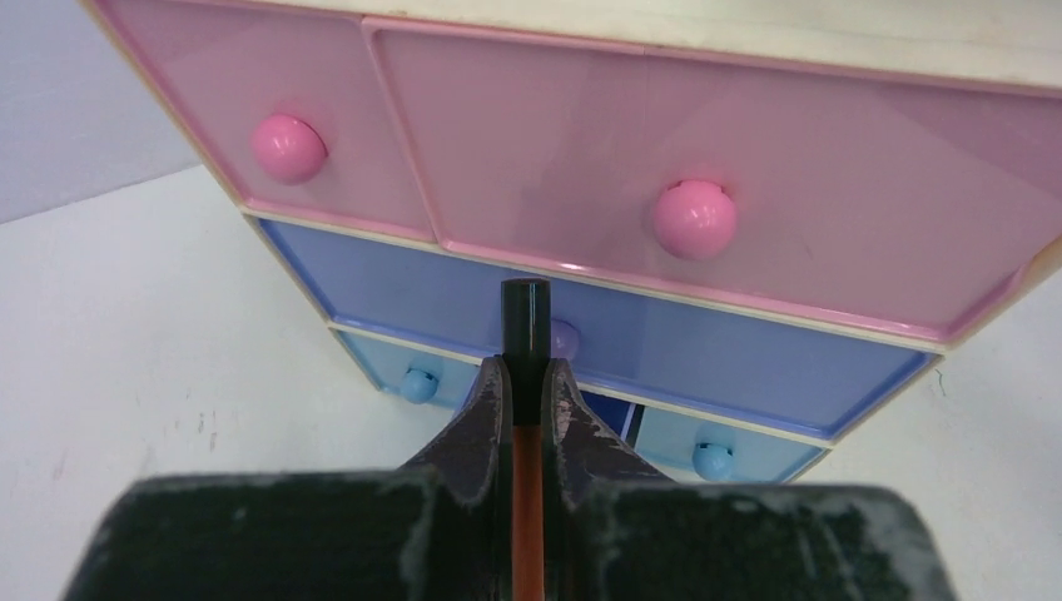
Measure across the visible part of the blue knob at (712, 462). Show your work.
Actual size ≈ 1.9 cm
Edges: (693, 462), (734, 462)
Size in pixels = 734 - 693 = 41 px
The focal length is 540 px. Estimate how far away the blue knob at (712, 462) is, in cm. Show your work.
Depth = focal length × actual size / size in pixels = 540 × 1.9 / 41 = 25.0 cm
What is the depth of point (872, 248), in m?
0.12
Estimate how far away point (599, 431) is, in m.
0.09
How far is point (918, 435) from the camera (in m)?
0.29
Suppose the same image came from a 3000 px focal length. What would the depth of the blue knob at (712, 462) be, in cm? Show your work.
Depth = focal length × actual size / size in pixels = 3000 × 1.9 / 41 = 139.0 cm
